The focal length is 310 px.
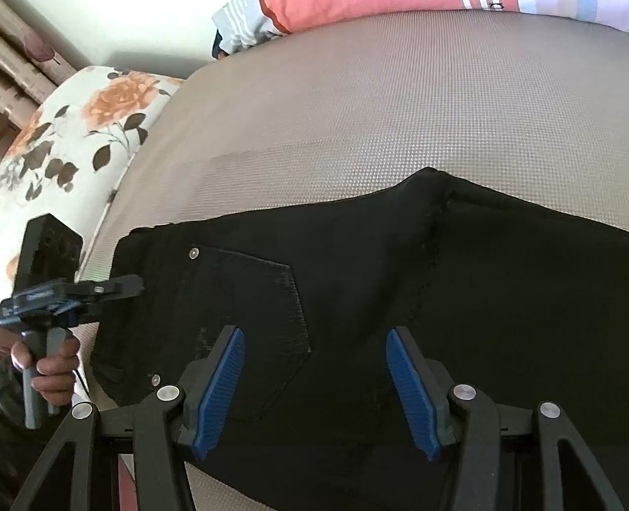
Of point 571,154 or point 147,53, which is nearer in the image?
point 571,154

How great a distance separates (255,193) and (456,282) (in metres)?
0.20

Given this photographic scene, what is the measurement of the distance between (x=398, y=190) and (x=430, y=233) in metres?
0.04

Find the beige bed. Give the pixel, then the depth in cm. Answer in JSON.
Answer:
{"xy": [366, 110], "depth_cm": 27.0}

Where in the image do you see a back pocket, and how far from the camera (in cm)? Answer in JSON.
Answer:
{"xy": [255, 313], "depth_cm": 21.4}

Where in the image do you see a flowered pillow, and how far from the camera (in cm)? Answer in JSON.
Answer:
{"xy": [79, 131], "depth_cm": 44.1}

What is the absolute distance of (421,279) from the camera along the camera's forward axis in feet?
0.58

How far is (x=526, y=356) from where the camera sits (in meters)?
0.13

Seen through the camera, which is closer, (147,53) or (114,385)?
(114,385)

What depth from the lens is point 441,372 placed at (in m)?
0.09

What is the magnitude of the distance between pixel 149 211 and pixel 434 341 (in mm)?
366

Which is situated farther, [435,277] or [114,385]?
[114,385]

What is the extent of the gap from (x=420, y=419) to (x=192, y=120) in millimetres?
479

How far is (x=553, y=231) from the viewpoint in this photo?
0.476 feet

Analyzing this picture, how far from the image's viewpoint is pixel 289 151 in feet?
0.95

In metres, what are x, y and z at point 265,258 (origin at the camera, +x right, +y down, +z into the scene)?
(-0.037, 0.002, 0.230)

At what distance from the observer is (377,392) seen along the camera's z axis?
0.16 metres

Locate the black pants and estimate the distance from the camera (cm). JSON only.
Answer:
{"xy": [467, 313], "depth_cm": 15.8}

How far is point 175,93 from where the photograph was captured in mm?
521

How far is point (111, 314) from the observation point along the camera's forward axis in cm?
26.1

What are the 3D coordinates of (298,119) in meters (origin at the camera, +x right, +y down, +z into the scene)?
(-0.017, -0.143, 0.307)
